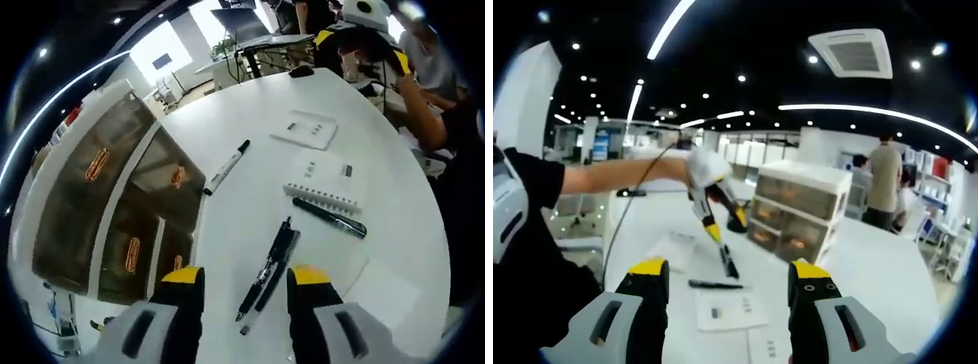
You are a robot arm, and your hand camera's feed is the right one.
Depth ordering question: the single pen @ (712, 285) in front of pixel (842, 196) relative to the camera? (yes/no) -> Yes
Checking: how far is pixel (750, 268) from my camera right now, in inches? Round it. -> 13
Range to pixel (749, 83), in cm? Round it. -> 295
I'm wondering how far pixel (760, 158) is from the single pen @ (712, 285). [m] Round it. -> 4.89
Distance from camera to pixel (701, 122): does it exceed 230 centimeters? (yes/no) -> Yes
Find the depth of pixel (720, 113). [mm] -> 4746
